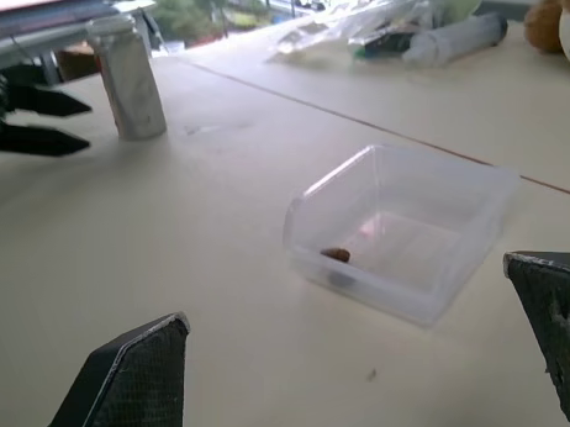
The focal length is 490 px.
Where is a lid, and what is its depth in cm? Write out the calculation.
Pixel: (123, 24)
Edge pixels: (88, 29), (134, 21)
Apparent size = sqrt((134 - 88)^2 + (29 - 21)^2) = 47 px
Actual size ≈ 3.8 cm
Distance = focal length * actual size / apparent size = 490 * 3.8 / 47 = 39.6 cm
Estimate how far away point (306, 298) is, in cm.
25.7
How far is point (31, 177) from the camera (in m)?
0.385
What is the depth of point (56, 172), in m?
0.391
